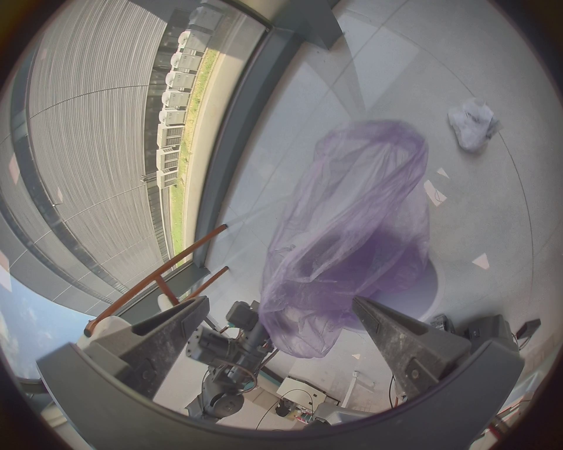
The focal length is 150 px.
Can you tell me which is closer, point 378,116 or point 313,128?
point 378,116

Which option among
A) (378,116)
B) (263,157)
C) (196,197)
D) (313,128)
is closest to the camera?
(378,116)

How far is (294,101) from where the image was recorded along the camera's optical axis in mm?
317

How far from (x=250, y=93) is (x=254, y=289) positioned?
0.900 metres

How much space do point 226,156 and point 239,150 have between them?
4.8 centimetres

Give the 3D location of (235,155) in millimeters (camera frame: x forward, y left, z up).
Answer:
(449, 143, 225)

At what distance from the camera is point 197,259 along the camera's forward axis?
1015 mm

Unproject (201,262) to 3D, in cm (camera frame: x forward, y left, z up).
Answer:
(103.9, 59.0, -28.0)

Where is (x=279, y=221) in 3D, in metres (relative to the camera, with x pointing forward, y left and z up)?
(0.520, 0.003, 0.015)

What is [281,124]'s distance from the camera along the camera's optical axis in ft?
1.193

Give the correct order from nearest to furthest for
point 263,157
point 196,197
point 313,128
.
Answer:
point 313,128, point 263,157, point 196,197

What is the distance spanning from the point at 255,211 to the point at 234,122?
1.015ft

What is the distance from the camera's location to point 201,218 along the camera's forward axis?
704 millimetres

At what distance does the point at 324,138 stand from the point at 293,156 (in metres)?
0.096

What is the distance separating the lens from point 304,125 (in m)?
0.337

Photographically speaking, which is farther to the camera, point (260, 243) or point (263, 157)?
point (260, 243)

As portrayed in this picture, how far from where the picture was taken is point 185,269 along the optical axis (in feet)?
3.358

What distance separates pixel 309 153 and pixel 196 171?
38.1 cm

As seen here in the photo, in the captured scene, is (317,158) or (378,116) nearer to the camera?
(378,116)

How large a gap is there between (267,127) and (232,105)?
0.397ft

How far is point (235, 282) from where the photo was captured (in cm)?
94.0

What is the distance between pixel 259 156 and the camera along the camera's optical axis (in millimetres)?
445

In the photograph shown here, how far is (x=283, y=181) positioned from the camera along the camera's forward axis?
1.452ft
